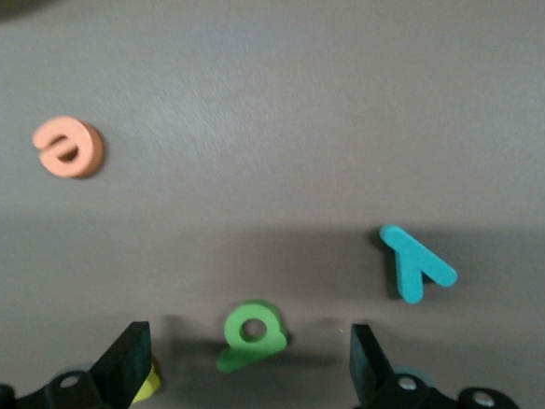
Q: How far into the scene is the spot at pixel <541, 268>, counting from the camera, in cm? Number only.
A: 15.0
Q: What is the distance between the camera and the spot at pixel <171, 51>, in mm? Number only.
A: 158
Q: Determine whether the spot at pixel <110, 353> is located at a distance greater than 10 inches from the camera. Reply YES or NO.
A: NO
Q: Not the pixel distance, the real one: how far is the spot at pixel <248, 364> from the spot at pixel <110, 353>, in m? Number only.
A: 0.062
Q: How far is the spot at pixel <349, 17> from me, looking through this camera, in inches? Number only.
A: 5.9
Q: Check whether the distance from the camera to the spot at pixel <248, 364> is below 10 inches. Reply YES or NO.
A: YES
